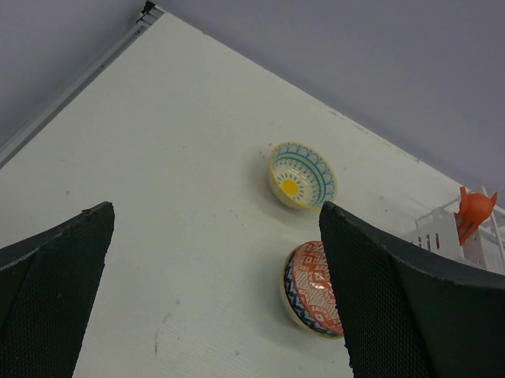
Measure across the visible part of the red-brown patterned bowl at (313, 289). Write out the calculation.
Real size ≈ 10.2 cm
Opposite edges: (297, 246), (318, 334)
Apparent size = √((318 − 297)² + (334 − 246)²) = 90 px
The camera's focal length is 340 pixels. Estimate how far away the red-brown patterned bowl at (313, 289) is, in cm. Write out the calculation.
Depth = focal length × real size ÷ apparent size = 340 × 10.2 ÷ 90 = 38.5 cm
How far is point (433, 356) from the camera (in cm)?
6.7
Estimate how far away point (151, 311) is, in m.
0.389
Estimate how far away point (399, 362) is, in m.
0.079
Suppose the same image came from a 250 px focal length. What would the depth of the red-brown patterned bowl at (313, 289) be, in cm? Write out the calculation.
Depth = focal length × real size ÷ apparent size = 250 × 10.2 ÷ 90 = 28.3 cm
